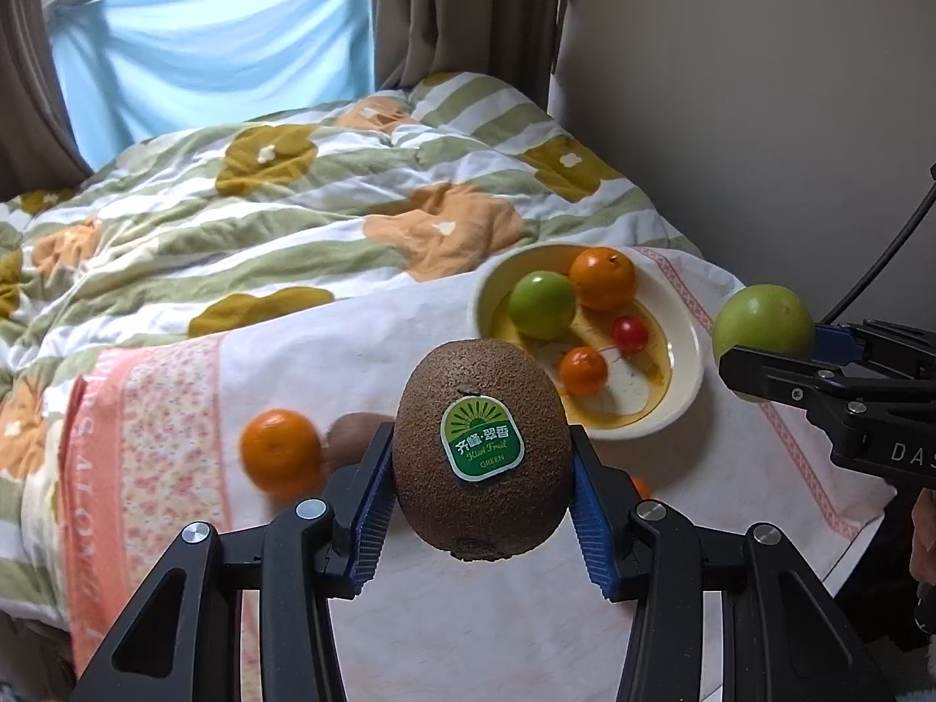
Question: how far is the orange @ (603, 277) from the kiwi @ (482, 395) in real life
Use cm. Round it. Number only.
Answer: 26

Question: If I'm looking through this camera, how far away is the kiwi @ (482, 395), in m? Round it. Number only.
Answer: 0.10

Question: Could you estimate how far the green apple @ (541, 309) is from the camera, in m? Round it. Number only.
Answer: 0.30

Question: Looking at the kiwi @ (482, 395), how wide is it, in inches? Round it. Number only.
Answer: 2

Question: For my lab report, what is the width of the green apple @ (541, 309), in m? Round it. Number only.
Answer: 0.05

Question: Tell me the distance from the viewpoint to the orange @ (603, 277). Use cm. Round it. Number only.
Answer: 32

